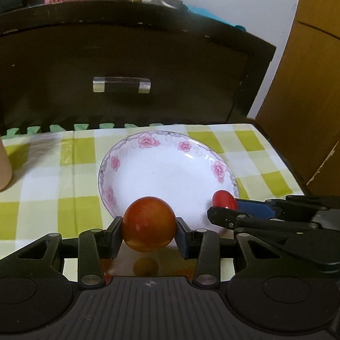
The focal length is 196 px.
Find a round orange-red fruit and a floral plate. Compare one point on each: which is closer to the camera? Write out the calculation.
Round orange-red fruit: pixel (150, 223), depth ~ 12.7 cm
Floral plate: pixel (203, 146), depth ~ 28.8 cm
Depths: 12.7 < 28.8
Closer: round orange-red fruit
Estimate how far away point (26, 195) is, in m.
0.221
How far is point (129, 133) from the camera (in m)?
0.327
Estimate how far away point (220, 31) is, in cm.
23.2
